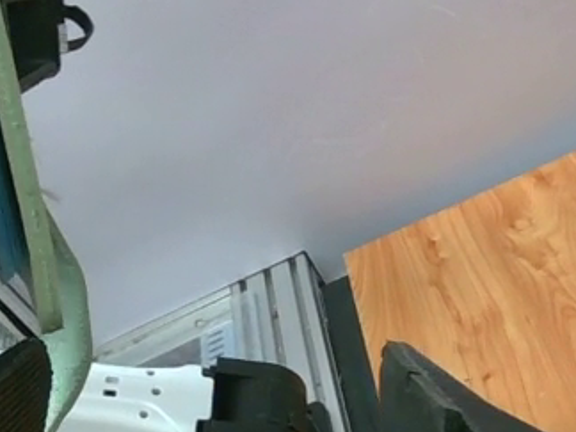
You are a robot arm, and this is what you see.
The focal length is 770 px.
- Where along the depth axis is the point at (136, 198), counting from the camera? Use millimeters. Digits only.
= 756
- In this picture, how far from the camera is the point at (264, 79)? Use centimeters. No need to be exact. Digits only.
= 70
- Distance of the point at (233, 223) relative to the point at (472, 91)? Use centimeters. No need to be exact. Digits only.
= 26
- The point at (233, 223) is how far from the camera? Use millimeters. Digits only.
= 786
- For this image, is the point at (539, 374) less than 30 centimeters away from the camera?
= Nope
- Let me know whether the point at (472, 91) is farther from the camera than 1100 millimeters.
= Nope
